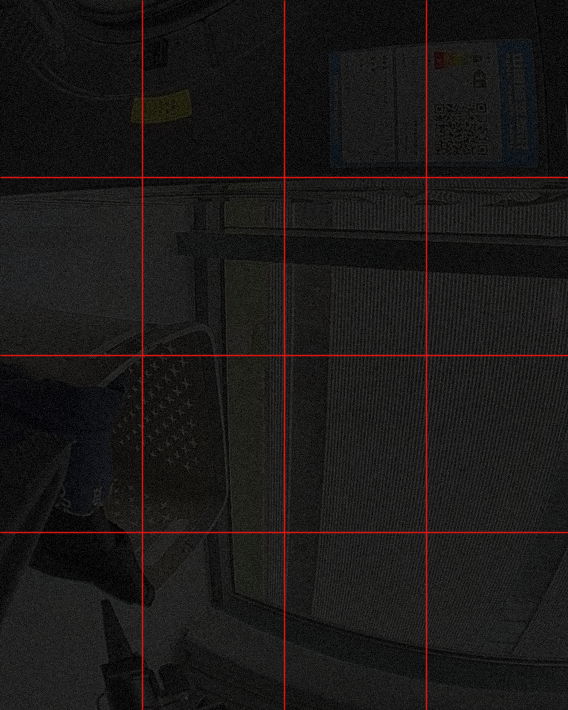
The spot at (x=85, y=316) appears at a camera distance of 62.0 cm.
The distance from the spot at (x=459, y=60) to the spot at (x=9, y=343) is 62.6 cm.
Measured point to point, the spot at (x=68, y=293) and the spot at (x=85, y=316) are 15.5 cm apart.
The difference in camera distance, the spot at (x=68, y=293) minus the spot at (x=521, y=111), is 57.2 cm.
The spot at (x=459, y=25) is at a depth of 14.6 cm.
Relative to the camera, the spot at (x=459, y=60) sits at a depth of 15.4 cm.
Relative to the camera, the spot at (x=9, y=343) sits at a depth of 51.1 cm.
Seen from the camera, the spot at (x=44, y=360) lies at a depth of 46.0 cm.
